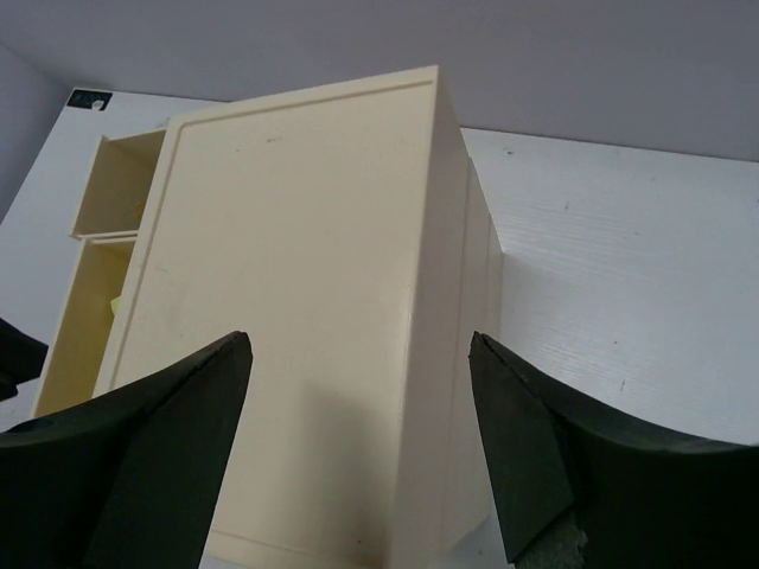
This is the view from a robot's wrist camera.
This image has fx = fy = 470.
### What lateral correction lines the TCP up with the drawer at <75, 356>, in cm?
left by 17.5 centimeters

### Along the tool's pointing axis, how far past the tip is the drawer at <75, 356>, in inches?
about 2.4 inches

